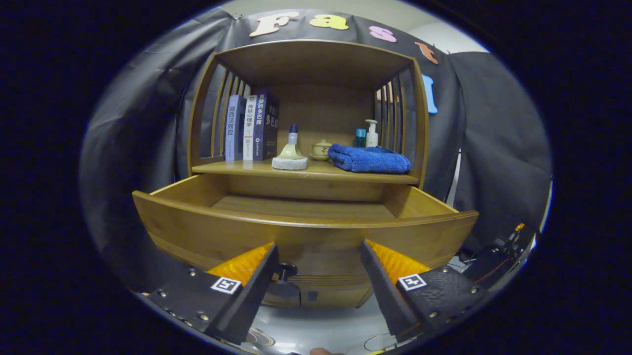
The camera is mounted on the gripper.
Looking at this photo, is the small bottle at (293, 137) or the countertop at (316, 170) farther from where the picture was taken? small bottle
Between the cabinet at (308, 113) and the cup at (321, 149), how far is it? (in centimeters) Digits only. 22.2
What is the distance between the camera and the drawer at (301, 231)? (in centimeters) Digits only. 14.1
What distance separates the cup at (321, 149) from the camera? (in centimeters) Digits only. 51.8
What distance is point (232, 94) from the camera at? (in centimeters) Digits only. 41.7
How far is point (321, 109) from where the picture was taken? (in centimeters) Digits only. 59.6
